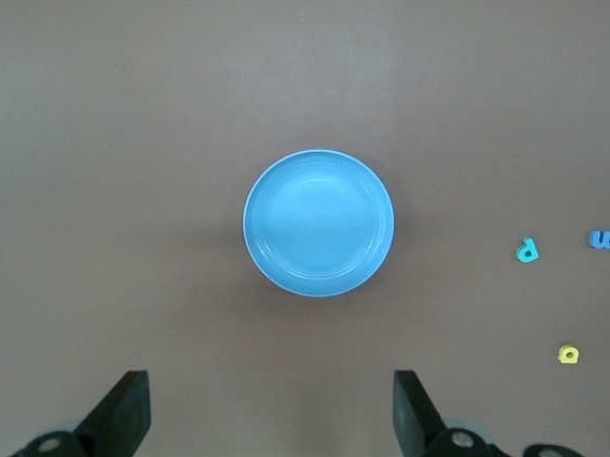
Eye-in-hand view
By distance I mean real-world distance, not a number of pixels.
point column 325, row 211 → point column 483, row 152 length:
22.1 centimeters
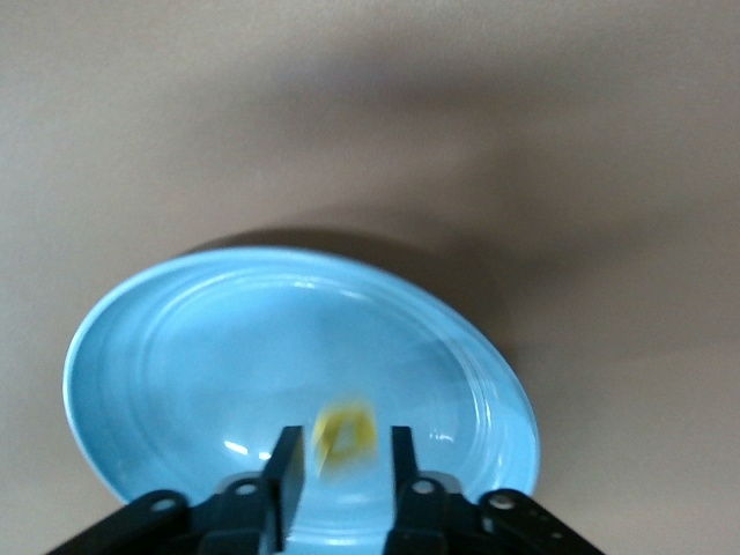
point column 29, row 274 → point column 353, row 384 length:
14.1 centimeters
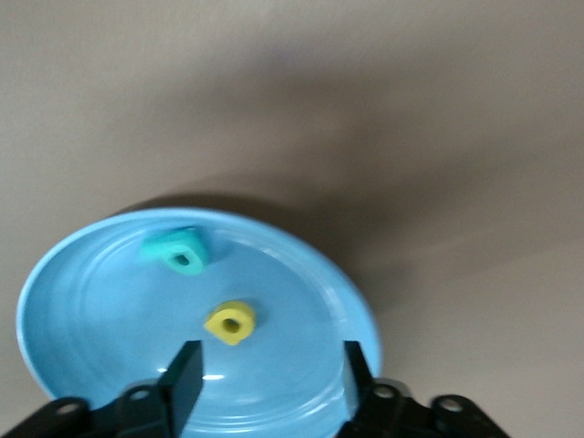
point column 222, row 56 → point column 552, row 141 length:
15.5 centimeters
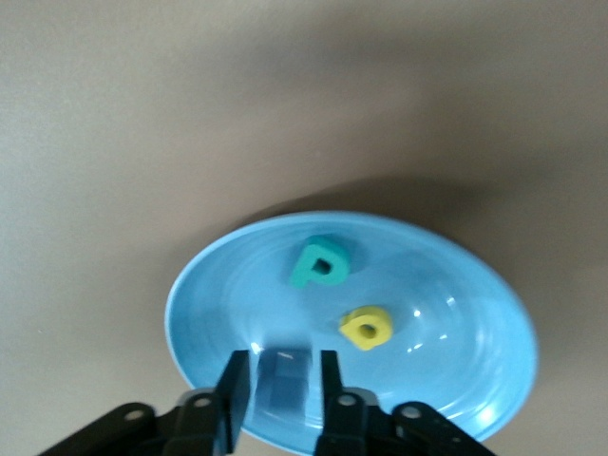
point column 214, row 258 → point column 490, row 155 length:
13.5 centimeters
